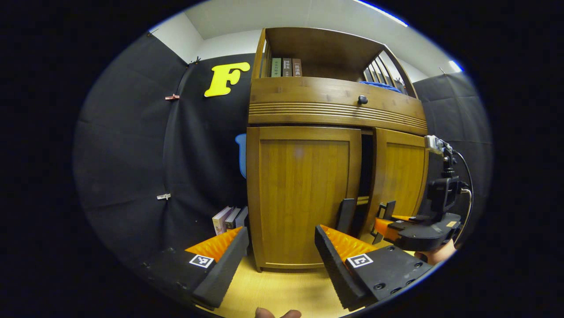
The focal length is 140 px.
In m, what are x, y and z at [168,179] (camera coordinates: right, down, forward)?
(-0.723, 0.132, 0.684)

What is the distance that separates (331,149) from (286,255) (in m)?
0.387

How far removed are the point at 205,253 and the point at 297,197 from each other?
27.1cm

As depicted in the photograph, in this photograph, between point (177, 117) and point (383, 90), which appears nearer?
point (383, 90)

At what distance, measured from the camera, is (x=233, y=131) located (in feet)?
2.453

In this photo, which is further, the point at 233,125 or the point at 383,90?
the point at 233,125

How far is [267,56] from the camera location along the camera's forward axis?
0.462 metres

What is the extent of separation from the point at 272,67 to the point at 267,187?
587mm

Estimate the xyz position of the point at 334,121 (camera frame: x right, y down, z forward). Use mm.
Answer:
(124, -106, 304)

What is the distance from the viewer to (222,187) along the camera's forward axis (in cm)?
78.1

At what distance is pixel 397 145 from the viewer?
28.5 centimetres

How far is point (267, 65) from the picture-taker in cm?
46.2

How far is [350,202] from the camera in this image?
287 mm

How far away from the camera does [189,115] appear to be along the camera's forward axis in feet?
2.344

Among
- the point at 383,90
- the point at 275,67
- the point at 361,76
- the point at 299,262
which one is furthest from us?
the point at 361,76

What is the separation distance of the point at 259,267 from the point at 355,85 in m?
0.735

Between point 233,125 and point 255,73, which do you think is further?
point 233,125

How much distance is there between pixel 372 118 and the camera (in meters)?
0.294

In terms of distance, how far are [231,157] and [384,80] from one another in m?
0.951

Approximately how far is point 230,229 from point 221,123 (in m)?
0.635

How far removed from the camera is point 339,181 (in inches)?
12.56

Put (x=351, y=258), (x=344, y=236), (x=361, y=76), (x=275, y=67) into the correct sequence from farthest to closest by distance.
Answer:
(x=361, y=76) → (x=275, y=67) → (x=344, y=236) → (x=351, y=258)

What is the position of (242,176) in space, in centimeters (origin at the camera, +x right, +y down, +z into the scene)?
(-22.2, 10.1, 77.8)
